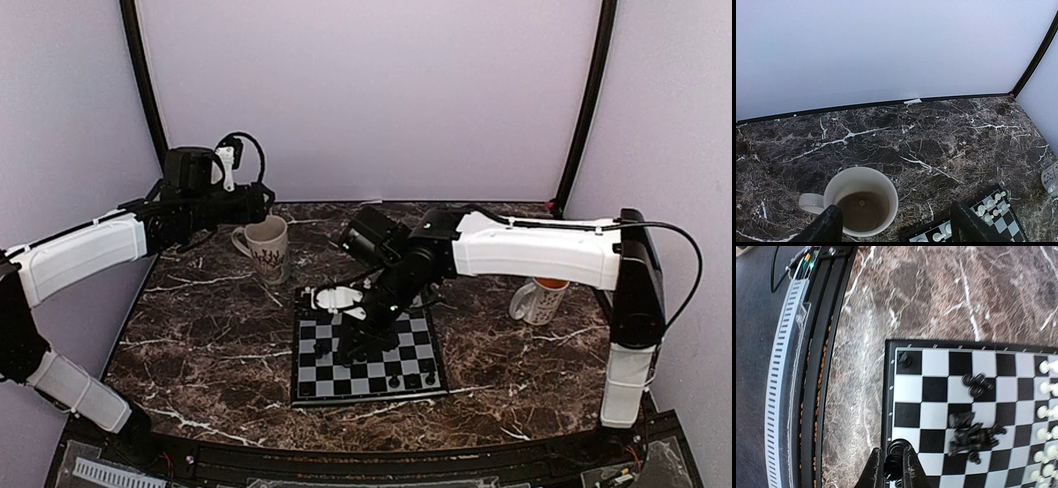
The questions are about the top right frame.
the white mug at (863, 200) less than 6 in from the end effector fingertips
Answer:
No
